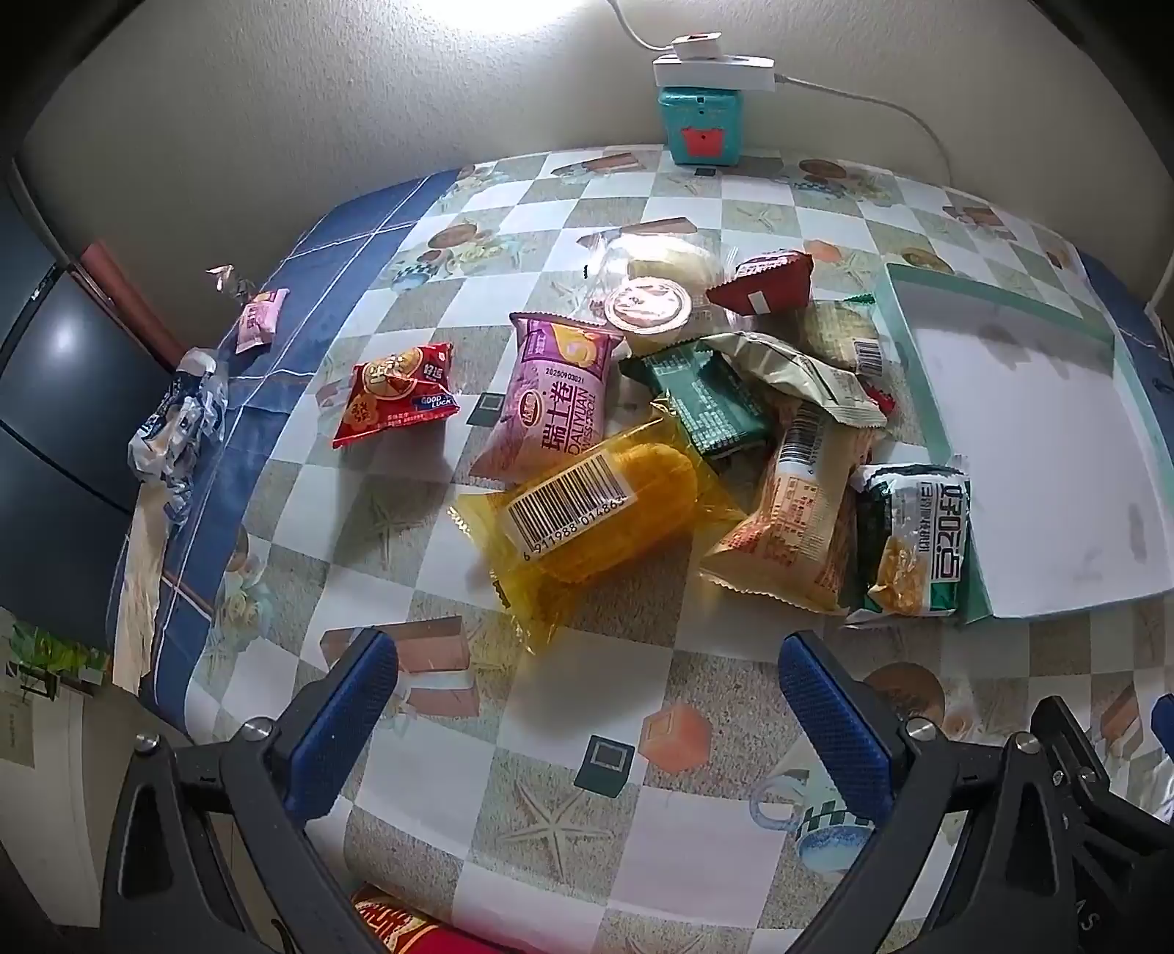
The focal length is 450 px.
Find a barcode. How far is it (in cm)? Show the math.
Position in the image: (594, 506)
Opposite edges: (511, 540), (621, 471)
Size in pixels = sqrt((621 - 511)**2 + (540 - 471)**2) = 130 px
Actual size ~ 5.0 cm
Distance from the camera = focal length * actual size / size in pixels = 450 * 5.0 / 130 = 17.3 cm
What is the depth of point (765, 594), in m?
0.170
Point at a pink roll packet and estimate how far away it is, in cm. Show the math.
Position in the image: (547, 396)
Opposite edges: (506, 393), (605, 417)
Size in pixels = sqrt((605 - 506)**2 + (417 - 393)**2) = 102 px
Actual size ~ 5.0 cm
Distance from the camera = focal length * actual size / size in pixels = 450 * 5.0 / 102 = 22.1 cm
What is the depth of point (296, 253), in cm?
47.9
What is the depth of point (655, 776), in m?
0.162
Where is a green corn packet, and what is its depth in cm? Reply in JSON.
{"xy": [918, 539], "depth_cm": 14.8}
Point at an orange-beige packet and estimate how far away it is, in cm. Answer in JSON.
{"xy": [800, 528], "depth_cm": 16.2}
